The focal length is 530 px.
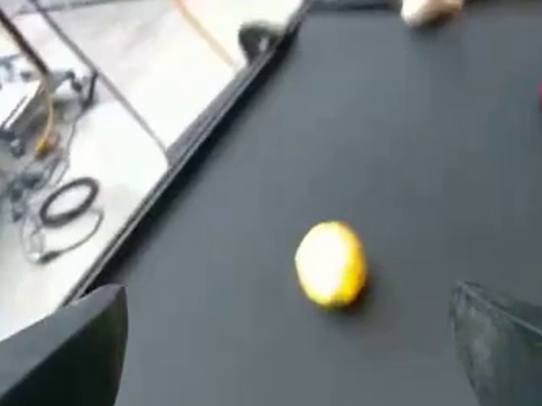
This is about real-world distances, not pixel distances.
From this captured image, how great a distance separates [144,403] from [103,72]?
2970 millimetres

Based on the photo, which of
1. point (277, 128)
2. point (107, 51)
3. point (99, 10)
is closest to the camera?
point (277, 128)

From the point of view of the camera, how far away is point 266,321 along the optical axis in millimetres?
438

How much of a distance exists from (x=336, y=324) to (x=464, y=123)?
8.93 inches

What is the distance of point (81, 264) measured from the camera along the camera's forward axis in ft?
6.614

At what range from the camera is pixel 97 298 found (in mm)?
92

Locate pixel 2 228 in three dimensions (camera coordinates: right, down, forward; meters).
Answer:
(-1.288, 0.121, 2.451)

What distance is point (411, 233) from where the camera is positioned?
1.452 ft

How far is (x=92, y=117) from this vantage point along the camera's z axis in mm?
2851

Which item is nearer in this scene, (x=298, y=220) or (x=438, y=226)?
(x=438, y=226)

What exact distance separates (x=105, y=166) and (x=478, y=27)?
2110 mm

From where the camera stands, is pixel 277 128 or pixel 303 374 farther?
pixel 277 128

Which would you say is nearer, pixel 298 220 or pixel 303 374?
pixel 303 374

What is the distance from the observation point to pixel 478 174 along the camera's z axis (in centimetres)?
45.5

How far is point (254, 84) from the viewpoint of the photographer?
68.2 centimetres

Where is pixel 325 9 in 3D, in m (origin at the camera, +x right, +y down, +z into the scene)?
(0.072, -0.264, 0.737)

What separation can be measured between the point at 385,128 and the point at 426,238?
0.147 metres

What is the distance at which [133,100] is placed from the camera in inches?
106.63

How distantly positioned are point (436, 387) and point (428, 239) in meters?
0.123

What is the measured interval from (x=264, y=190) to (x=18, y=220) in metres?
2.231

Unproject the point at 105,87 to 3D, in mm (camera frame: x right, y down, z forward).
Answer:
(-966, -670, 3050)

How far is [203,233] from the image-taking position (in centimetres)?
54.2

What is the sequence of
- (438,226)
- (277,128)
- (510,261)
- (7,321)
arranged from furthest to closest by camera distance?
(7,321)
(277,128)
(438,226)
(510,261)
